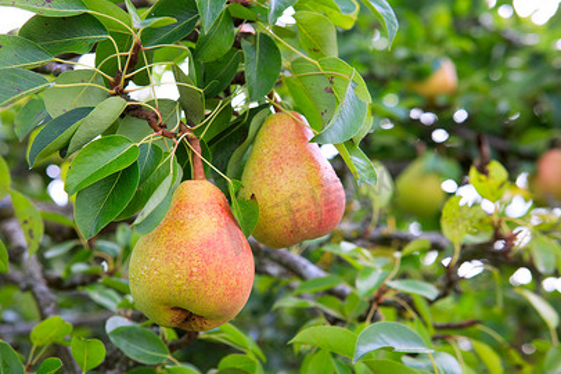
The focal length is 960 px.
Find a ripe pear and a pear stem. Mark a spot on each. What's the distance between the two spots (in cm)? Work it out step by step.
Ripe pear: at (193, 262), depth ≈ 55.8 cm
Pear stem: at (196, 153), depth ≈ 60.0 cm
Difference in the image plane ≈ 6.6 cm
Depth difference = 60.0 - 55.8 = 4.2 cm
Distance = √(difference in the image plane² + depth difference²) = √(6.6² + 4.2²) = 7.8 cm
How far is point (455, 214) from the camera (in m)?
0.846
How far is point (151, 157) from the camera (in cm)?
58.4
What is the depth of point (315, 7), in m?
0.666
